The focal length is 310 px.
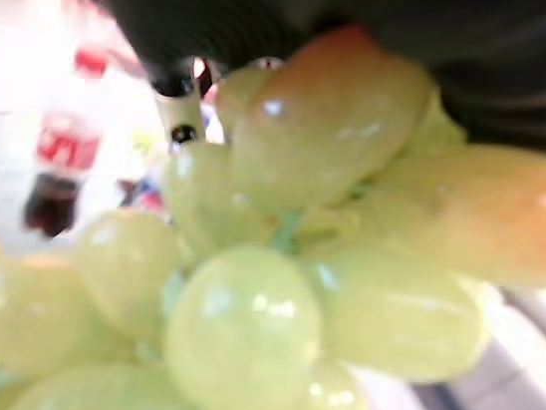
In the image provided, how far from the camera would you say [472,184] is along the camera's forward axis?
0.066 m

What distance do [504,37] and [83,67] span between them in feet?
1.107

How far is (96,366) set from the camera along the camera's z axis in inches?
3.24

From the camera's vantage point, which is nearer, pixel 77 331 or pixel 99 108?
pixel 77 331

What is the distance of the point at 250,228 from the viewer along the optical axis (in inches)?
3.21

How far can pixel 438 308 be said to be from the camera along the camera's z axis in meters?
0.068

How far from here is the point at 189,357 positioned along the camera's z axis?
0.233 ft

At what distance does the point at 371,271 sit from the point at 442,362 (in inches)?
1.03

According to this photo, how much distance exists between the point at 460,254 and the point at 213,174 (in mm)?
62

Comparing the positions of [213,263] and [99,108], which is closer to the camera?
[213,263]

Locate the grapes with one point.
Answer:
(261, 305)

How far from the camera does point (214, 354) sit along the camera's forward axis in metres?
0.067

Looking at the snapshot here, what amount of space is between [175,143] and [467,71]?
111mm

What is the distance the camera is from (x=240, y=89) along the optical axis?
80mm

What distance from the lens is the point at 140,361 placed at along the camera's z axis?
3.36 inches

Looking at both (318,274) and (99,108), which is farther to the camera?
(99,108)

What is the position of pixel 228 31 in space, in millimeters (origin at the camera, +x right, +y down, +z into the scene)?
(-11, -41, 76)

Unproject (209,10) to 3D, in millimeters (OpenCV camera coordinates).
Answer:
(-14, -43, 71)
